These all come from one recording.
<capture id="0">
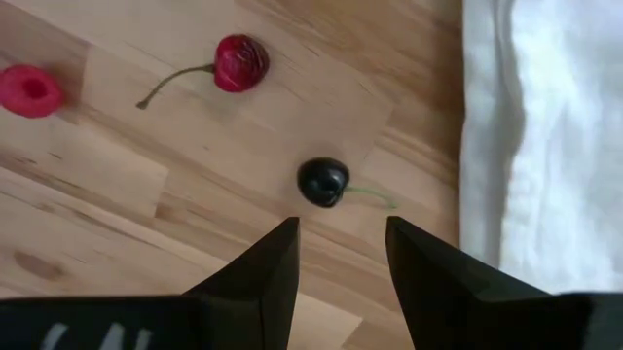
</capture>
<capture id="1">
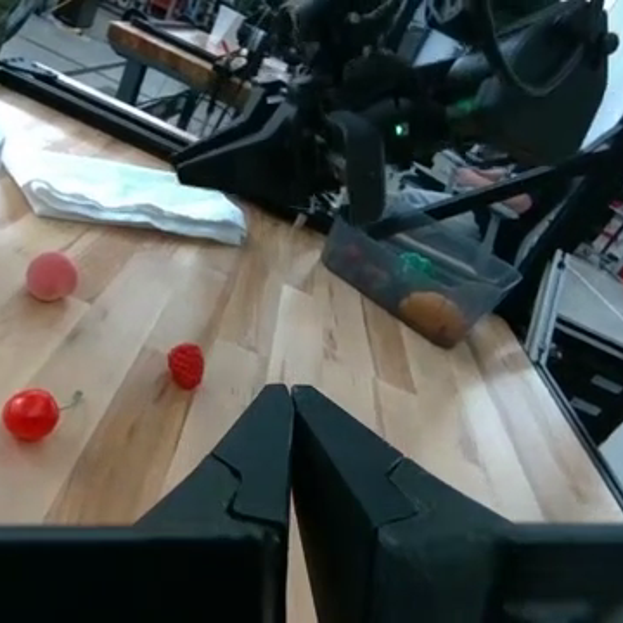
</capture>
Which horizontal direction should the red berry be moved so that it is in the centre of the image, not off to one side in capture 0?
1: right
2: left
1
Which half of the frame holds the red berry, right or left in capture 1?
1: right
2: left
2
